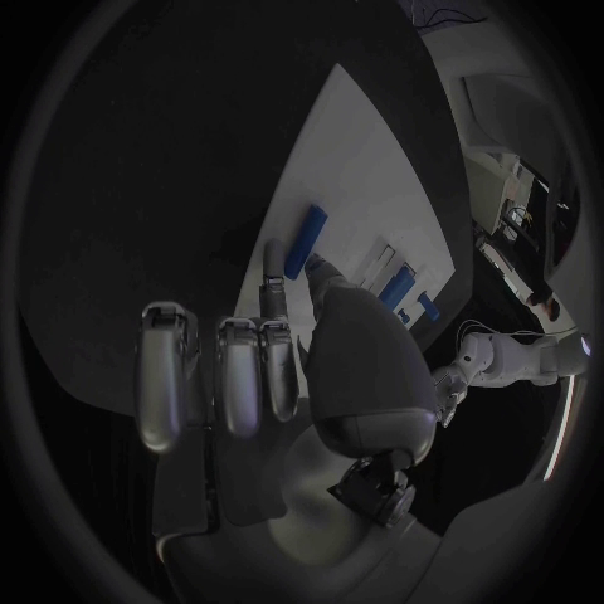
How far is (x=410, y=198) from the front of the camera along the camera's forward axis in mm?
142

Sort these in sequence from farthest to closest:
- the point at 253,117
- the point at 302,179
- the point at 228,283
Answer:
the point at 228,283, the point at 302,179, the point at 253,117

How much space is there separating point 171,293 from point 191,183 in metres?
0.09

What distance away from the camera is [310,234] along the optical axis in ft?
0.40

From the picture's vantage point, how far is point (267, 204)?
11.4cm

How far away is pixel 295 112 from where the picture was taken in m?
0.08

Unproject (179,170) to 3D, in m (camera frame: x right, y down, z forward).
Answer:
(-0.077, -0.068, 0.081)

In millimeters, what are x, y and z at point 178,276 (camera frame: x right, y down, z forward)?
(-103, -17, 124)

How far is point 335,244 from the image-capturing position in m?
0.15

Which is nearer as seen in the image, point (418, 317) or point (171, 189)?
point (171, 189)

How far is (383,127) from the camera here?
9.7cm

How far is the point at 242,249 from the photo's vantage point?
0.425 ft

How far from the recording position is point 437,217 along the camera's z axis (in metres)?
0.17

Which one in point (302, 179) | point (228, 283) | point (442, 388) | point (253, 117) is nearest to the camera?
point (253, 117)

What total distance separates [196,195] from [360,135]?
123 mm

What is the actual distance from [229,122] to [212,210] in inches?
1.95

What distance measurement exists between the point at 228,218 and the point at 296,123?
7.1cm

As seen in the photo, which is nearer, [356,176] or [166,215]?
[166,215]

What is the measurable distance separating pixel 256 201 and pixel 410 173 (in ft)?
0.48

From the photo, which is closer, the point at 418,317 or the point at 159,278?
the point at 159,278

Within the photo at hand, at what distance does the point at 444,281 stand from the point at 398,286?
0.23 meters

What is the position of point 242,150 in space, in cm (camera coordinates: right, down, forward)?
(-3.5, -7.7, 8.8)

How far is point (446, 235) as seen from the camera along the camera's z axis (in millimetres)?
196
